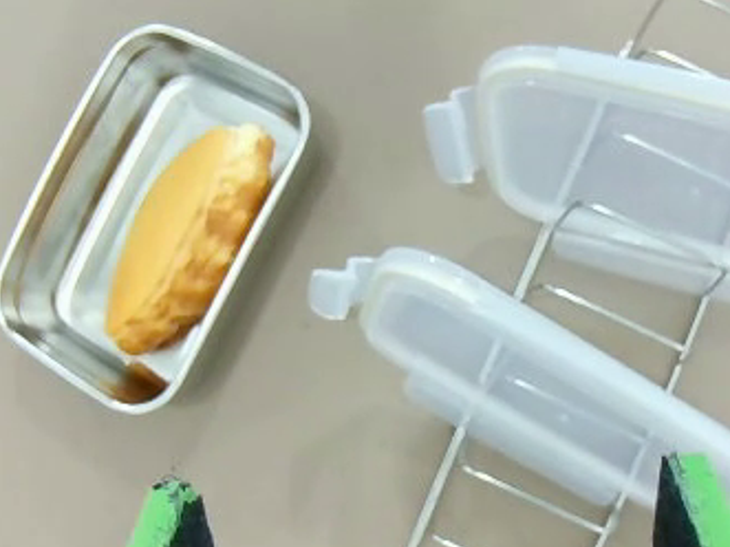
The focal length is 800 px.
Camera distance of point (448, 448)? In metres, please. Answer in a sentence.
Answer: In this image, the depth of point (448, 448) is roughly 0.404 m.
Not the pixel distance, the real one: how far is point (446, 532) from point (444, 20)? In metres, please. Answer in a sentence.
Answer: The vector from point (446, 532) to point (444, 20) has a length of 0.291 m.
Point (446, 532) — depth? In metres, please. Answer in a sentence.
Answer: From the lens, point (446, 532) is about 0.401 m away.
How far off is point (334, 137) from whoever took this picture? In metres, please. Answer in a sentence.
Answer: The z-distance from the camera to point (334, 137) is 0.460 m.
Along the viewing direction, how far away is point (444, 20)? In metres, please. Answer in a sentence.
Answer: The depth of point (444, 20) is 0.459 m.
